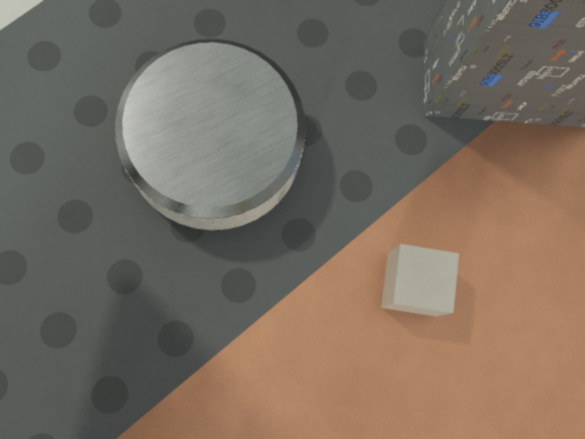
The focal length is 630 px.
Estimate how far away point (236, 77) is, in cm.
28.3
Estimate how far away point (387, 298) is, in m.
0.290
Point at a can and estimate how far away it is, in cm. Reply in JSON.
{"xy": [211, 133], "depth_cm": 27.7}
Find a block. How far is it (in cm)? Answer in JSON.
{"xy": [420, 281], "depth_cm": 27.8}
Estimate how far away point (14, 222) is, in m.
0.299
